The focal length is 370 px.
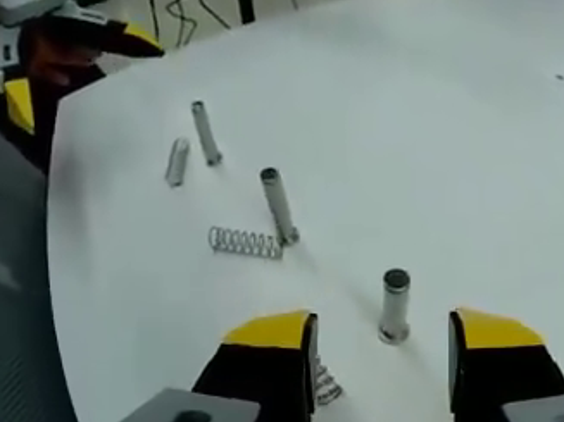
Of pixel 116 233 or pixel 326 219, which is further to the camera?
pixel 116 233

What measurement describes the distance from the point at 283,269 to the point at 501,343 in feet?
0.532

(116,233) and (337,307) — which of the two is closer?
(337,307)

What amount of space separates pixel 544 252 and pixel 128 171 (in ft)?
1.176

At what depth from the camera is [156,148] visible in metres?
0.357

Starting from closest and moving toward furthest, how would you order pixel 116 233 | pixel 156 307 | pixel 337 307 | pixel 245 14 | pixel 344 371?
pixel 344 371 → pixel 337 307 → pixel 156 307 → pixel 116 233 → pixel 245 14

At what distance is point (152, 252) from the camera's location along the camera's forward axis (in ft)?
0.851

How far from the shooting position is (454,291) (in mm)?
194

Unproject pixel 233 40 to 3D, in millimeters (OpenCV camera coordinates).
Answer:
(-91, -278, 561)

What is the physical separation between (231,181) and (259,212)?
4.7 cm

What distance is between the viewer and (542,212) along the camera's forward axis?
8.43 inches

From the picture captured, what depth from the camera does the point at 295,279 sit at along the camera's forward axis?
0.224 m

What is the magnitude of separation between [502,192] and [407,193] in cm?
7.4

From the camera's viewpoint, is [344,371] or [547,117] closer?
[344,371]

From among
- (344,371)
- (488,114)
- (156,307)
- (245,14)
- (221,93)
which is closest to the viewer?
(344,371)

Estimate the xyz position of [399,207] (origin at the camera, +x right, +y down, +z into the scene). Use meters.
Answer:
(0.082, -0.002, 0.249)

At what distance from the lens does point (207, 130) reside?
300 millimetres

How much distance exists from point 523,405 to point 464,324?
3.8 cm

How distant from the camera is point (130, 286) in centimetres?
24.0

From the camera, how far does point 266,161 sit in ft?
1.026

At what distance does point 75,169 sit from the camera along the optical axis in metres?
0.361

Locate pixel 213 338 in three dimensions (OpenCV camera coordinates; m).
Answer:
(-0.043, 0.075, 0.205)

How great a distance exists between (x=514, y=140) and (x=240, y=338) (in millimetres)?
298
